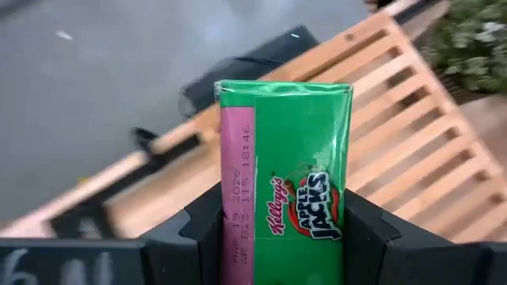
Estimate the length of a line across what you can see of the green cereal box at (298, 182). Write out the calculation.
Physical span ~ 3.6 cm
Opposite edges: (222, 182), (344, 182)
Apparent span = 344 - 222 = 122 px
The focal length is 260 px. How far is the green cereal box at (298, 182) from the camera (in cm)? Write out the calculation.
Distance = focal length * physical span / apparent span = 260 * 3.6 / 122 = 7.7 cm
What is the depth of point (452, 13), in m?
0.303
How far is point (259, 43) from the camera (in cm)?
133.3
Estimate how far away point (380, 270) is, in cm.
6.1
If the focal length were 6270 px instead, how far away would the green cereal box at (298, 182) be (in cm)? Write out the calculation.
Distance = focal length * physical span / apparent span = 6270 * 3.6 / 122 = 185.0 cm
